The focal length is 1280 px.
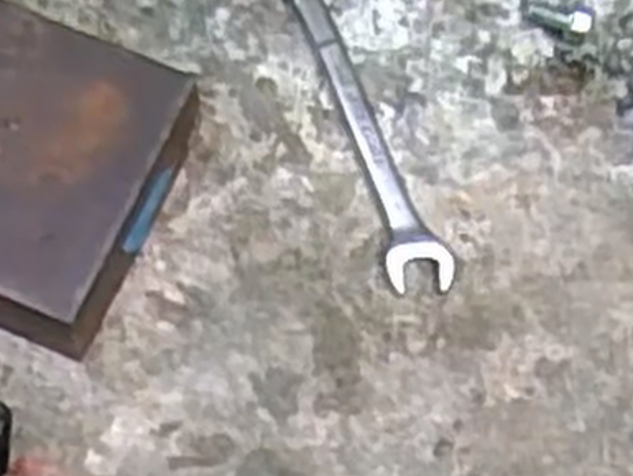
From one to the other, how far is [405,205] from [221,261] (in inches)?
3.16

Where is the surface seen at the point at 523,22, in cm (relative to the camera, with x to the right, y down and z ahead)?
(9.2, -9.6, 57.2)

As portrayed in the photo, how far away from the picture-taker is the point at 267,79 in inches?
21.92

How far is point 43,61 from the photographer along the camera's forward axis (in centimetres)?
49.2

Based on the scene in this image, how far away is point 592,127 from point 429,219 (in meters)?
0.087

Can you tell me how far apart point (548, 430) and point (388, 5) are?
201 millimetres

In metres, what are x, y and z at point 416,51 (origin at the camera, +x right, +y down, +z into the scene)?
(0.044, -0.082, 0.564)

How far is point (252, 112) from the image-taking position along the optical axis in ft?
1.808

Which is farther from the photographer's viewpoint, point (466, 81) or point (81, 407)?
point (466, 81)

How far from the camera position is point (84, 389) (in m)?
0.502

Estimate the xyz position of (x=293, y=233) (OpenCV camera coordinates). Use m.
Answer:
(-0.010, -0.002, 0.533)

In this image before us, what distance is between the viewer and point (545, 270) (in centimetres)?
53.1

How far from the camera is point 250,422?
0.501 meters

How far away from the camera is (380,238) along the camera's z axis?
1.750ft

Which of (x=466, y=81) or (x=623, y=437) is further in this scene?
(x=466, y=81)

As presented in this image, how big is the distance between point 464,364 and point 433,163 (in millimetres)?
89

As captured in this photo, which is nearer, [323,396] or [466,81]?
[323,396]

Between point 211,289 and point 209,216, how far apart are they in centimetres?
3.2

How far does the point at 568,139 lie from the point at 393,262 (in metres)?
0.100

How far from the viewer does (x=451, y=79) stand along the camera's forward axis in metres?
0.562

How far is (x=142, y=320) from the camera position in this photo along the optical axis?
515 millimetres
